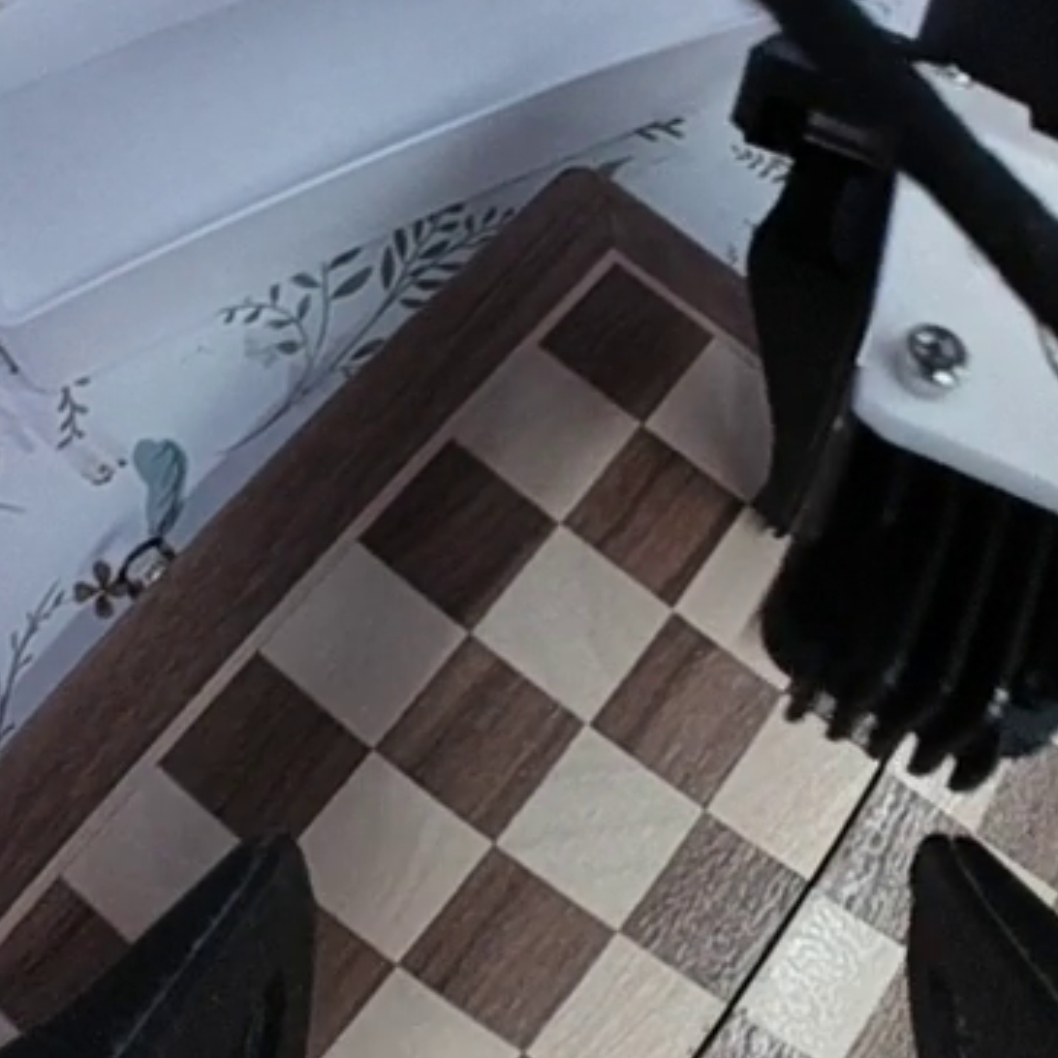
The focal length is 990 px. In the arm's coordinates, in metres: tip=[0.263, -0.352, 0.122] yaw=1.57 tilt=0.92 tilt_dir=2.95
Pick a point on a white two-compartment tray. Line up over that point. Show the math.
White two-compartment tray: at (271, 42)
Going straight down, the gripper lands at: (496, 867)
Gap right in the image ≈ -0.076 m
Gap up in the image ≈ 0.221 m
Image right, in the arm's axes = (cos(yaw), sin(yaw)) = (cos(1.57), sin(1.57)) = (0.001, 1.000)
Image up, in the arm's axes = (-sin(yaw), cos(yaw)) = (-1.000, 0.001)
Move = gap right × image right + gap up × image up = -0.076 × (0.001, 1.000) + 0.221 × (-1.000, 0.001) = (-0.221, -0.076) m
New position = tip + move = (0.263, -0.352) + (-0.221, -0.076) = (0.042, -0.428) m
Length of the move = √((-0.221)² + (-0.076)²) = 0.234 m
Lined up already (within 0.02 m)? 0.234 ≥ 0.02, so no
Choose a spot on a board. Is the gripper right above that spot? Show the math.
Board: at (457, 652)
Going straight down, the gripper lands at: (496, 867)
Gap right in the image ≈ -0.009 m
Gap up in the image ≈ 0.043 m
Image right, in the arm's axes = (cos(yaw), sin(yaw)) = (cos(1.57), sin(1.57)) = (0.001, 1.000)
Image up, in the arm's axes = (-sin(yaw), cos(yaw)) = (-1.000, 0.001)
Move = gap right × image right + gap up × image up = -0.009 × (0.001, 1.000) + 0.043 × (-1.000, 0.001) = (-0.043, -0.009) m
New position = tip + move = (0.263, -0.352) + (-0.043, -0.009) = (0.220, -0.361) m
Length of the move = √((-0.043)² + (-0.009)²) = 0.044 m
Lined up (within 0.02 m)? 0.044 ≥ 0.02, so no
